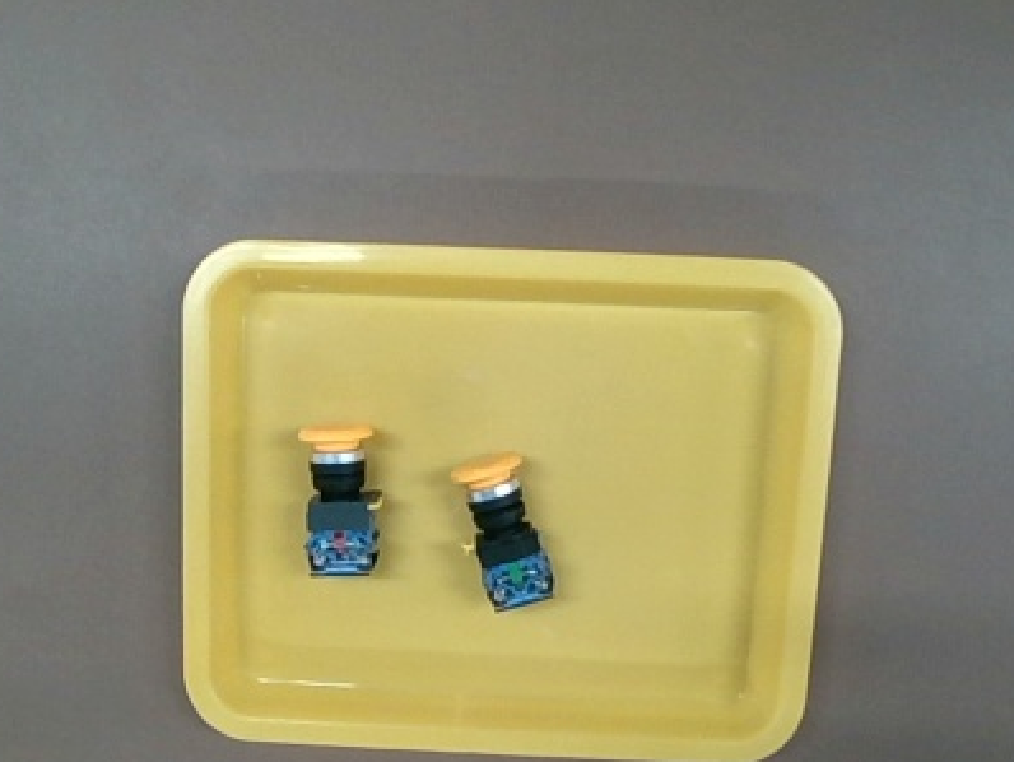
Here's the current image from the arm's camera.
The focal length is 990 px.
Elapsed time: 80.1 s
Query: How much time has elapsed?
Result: The elapsed time is 80.1 s.
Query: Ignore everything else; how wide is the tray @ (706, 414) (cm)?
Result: Approximately 33.3 centimeters.
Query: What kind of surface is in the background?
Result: A plain grey-brown surface
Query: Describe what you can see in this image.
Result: A yellow rectangular tray with rounded corners sits on a plain grey-brown surface. Inside it lie two similar push-button switches with orange mushroom-shaped caps, black bodies and blue bases. The left one has a red part in its base and the right one has a green part.
